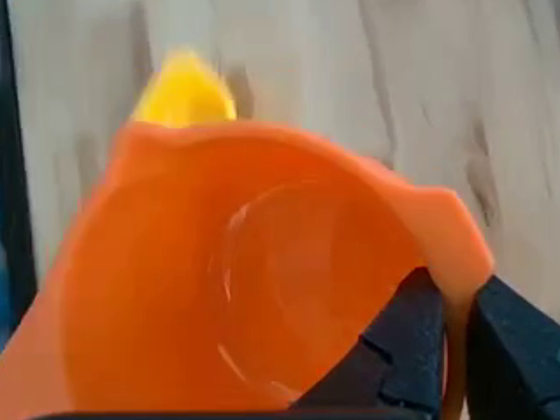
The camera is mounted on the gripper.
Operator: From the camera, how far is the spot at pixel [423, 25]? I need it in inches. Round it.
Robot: 11 inches
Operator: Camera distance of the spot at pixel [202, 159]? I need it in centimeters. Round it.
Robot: 13 centimeters
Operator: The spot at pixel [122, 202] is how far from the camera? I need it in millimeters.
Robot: 126 millimeters
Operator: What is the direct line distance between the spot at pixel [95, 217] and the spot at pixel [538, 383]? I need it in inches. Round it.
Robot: 4 inches
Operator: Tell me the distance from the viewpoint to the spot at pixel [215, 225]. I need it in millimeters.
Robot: 143 millimeters
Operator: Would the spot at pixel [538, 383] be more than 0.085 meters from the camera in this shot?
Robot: no
